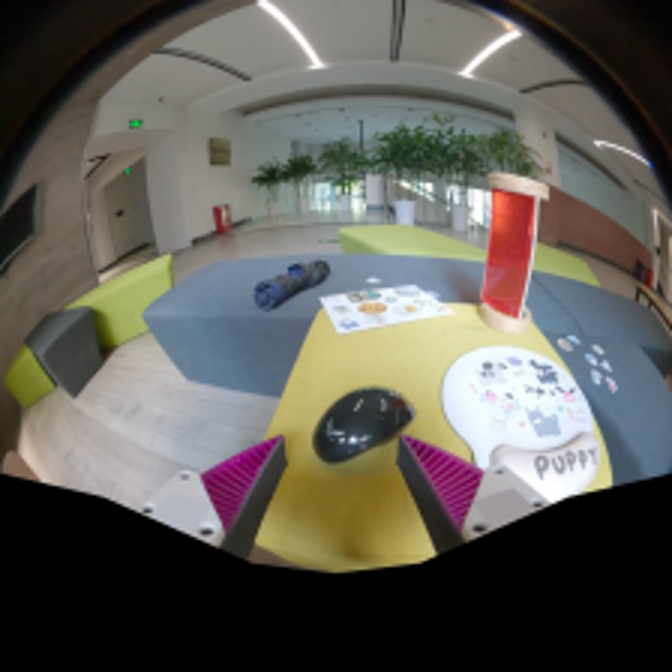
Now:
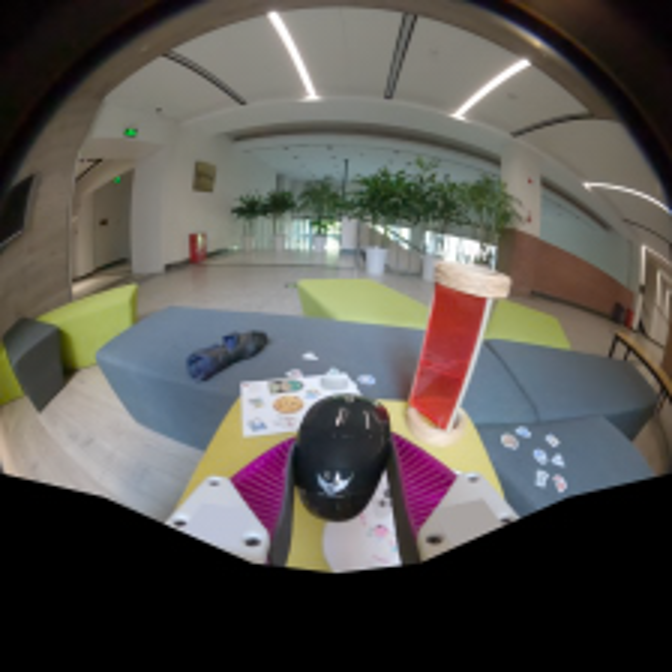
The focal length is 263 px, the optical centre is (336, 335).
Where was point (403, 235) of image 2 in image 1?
[428, 189]
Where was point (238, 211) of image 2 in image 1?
[259, 180]
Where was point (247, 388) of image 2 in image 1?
[327, 300]
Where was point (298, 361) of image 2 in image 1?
[364, 284]
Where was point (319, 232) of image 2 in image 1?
[343, 191]
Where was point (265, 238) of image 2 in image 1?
[289, 202]
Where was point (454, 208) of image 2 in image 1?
[476, 160]
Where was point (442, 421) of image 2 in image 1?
[513, 310]
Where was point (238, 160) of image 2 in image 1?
[251, 132]
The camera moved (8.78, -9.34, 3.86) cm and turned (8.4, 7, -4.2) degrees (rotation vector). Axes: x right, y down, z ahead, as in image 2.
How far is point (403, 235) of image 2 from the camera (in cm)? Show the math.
Match in image 1: (428, 189)
Lens distortion: too large to triangulate
Depth ≈ 476.8 cm
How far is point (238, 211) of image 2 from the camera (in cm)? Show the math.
Match in image 1: (259, 180)
Lens distortion: too large to triangulate
Depth ≈ 561.3 cm
